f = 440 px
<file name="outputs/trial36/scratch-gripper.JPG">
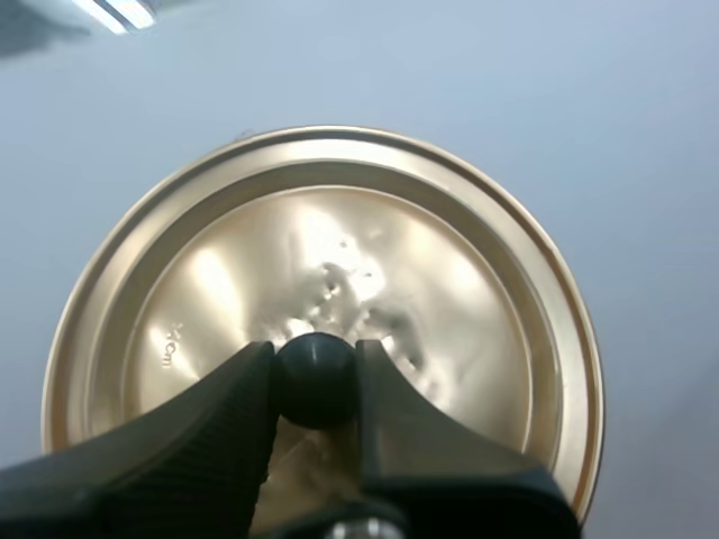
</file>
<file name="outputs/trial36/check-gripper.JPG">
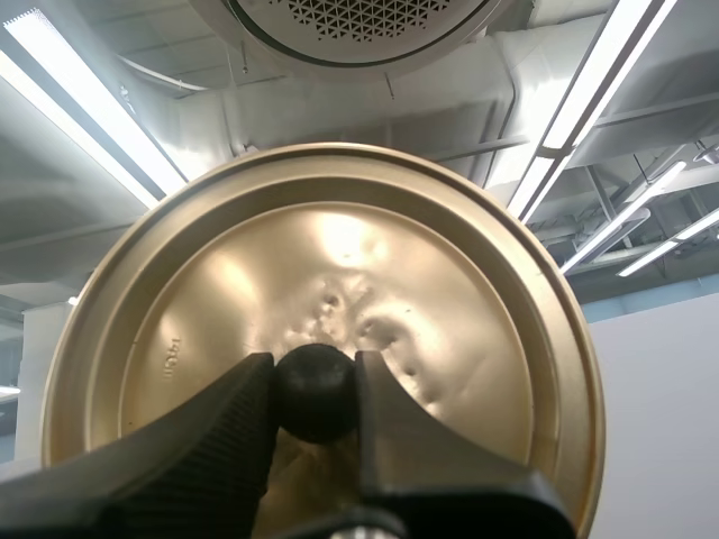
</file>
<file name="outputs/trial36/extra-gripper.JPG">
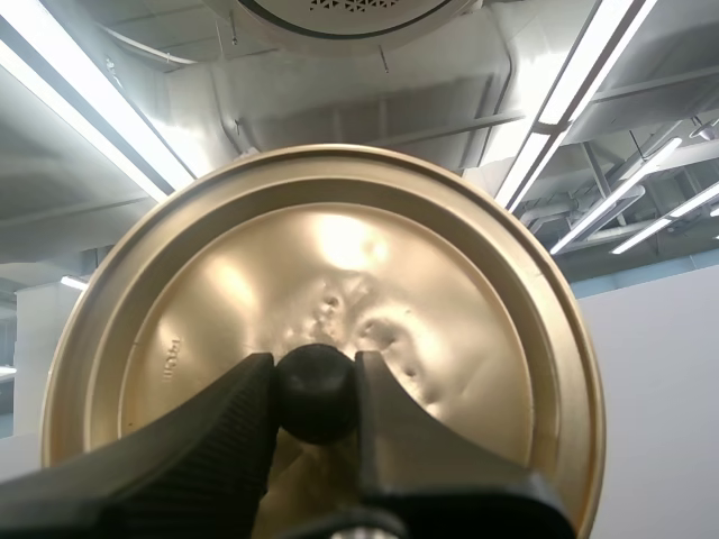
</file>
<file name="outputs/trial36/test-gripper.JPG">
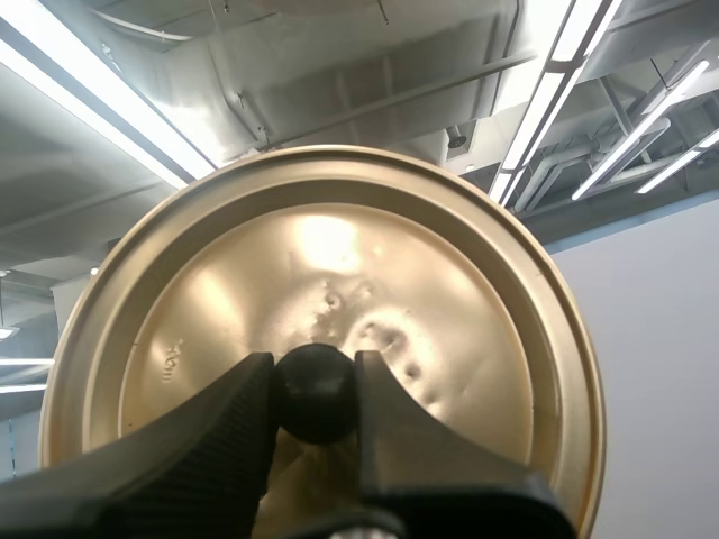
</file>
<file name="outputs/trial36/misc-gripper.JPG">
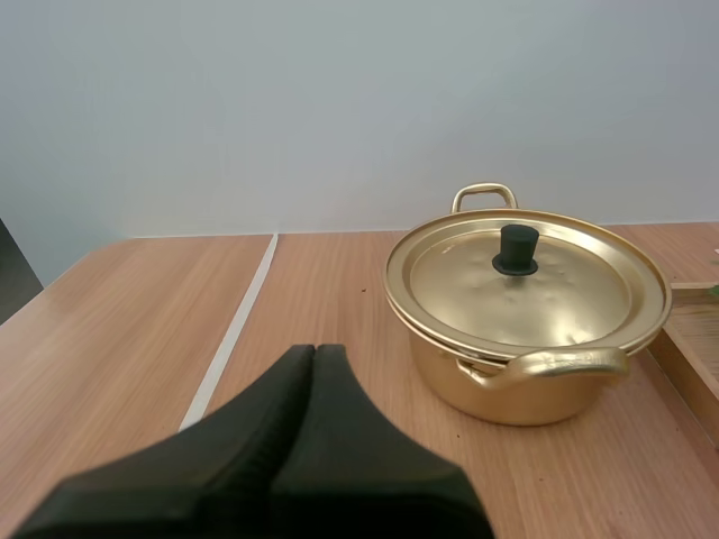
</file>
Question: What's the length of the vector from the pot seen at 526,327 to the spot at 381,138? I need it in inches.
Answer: 10.9

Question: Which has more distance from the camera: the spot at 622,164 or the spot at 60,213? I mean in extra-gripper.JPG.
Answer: spot at 622,164

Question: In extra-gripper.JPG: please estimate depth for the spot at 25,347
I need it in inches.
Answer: 146.0

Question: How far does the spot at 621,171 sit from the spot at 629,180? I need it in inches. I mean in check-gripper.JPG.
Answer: 8.1

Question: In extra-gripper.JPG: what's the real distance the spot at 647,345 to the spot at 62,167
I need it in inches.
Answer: 108.5

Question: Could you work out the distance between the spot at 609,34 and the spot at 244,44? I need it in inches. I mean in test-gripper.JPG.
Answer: 80.6

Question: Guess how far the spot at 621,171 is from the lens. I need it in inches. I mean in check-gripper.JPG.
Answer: 151.0

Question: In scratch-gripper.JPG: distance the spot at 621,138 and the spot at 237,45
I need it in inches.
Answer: 13.3

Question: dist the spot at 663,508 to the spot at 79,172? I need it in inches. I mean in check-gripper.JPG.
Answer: 105.2

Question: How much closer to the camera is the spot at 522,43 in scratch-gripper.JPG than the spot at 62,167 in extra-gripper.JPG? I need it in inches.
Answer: 77.6

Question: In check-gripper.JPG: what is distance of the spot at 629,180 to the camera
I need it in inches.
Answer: 156.2

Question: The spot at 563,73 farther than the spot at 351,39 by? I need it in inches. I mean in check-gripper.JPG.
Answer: 35.2

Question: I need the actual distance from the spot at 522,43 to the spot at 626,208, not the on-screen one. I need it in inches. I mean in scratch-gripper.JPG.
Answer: 6.8

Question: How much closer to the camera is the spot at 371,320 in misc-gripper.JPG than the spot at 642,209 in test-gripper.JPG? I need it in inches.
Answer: 173.7

